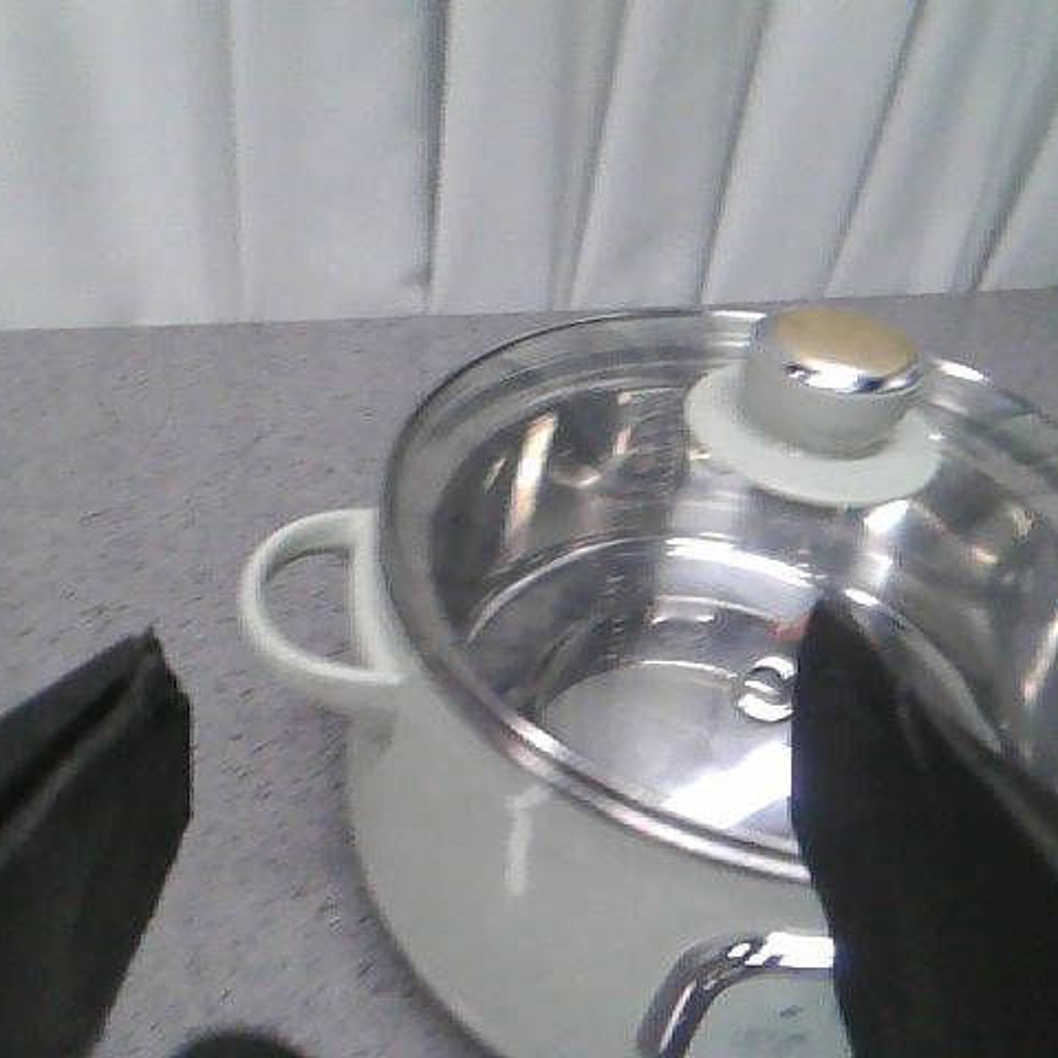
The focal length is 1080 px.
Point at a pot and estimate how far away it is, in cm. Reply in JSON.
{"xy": [622, 508], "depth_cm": 42.0}
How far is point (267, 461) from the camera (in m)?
0.550
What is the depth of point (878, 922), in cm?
9.4
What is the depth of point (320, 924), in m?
0.346
